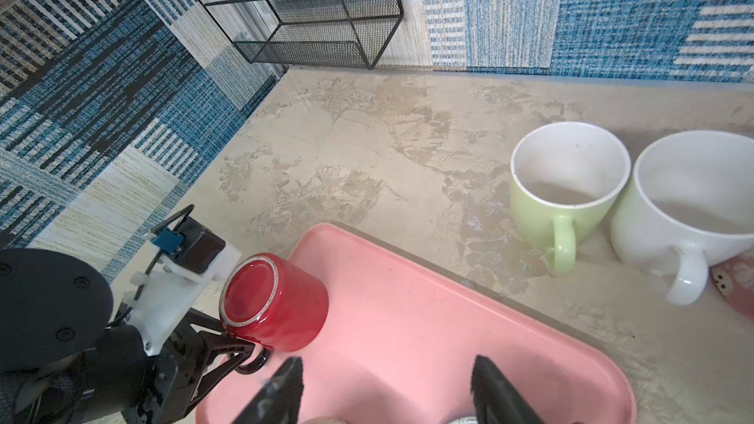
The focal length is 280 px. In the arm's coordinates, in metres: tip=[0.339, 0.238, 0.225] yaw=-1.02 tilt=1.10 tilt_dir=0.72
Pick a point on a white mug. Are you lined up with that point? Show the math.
White mug: pixel (704, 197)
Where the gripper would land if lowered straight down: (456, 405)
Offset right in the image ≈ 0.237 m
Offset up in the image ≈ 0.135 m
Image right, in the arm's axes = (cos(yaw), sin(yaw)) = (cos(-1.02), sin(-1.02)) = (0.523, -0.852)
Image up, in the arm's axes = (-sin(yaw), cos(yaw)) = (0.852, 0.523)
Move = offset right · image right + offset up · image up = 0.237 · (0.523, -0.852) + 0.135 · (0.852, 0.523) = (0.239, -0.131) m
Goal = tip + move = (0.339, 0.238) + (0.239, -0.131) = (0.578, 0.107) m
Length of the move = √(0.239² + (-0.131)²) = 0.273 m
Lined up (within 0.02 m)? 0.273 ≥ 0.02, so no
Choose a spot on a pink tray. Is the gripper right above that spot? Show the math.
Pink tray: pixel (410, 325)
Where the gripper would land if lowered straight down: (456, 405)
Offset right in the image ≈ -0.040 m
Offset up in the image ≈ 0.069 m
Image right, in the arm's axes = (cos(yaw), sin(yaw)) = (cos(-1.02), sin(-1.02)) = (0.523, -0.852)
Image up, in the arm's axes = (-sin(yaw), cos(yaw)) = (0.852, 0.523)
Move = offset right · image right + offset up · image up = -0.040 · (0.523, -0.852) + 0.069 · (0.852, 0.523) = (0.038, 0.070) m
Goal = tip + move = (0.339, 0.238) + (0.038, 0.070) = (0.377, 0.308) m
Length of the move = √(0.038² + 0.070²) = 0.080 m
Lined up (within 0.02 m)? 0.080 ≥ 0.02, so no
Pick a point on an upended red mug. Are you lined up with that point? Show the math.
Upended red mug: pixel (274, 299)
Where the gripper would land if lowered straight down: (456, 405)
Offset right in the image ≈ -0.152 m
Offset up in the image ≈ 0.081 m
Image right, in the arm's axes = (cos(yaw), sin(yaw)) = (cos(-1.02), sin(-1.02)) = (0.523, -0.852)
Image up, in the arm's axes = (-sin(yaw), cos(yaw)) = (0.852, 0.523)
Move = offset right · image right + offset up · image up = -0.152 · (0.523, -0.852) + 0.081 · (0.852, 0.523) = (-0.010, 0.172) m
Goal = tip + move = (0.339, 0.238) + (-0.010, 0.172) = (0.329, 0.410) m
Length of the move = √((-0.010)² + 0.172²) = 0.172 m
Lined up (within 0.02 m)? 0.172 ≥ 0.02, so no
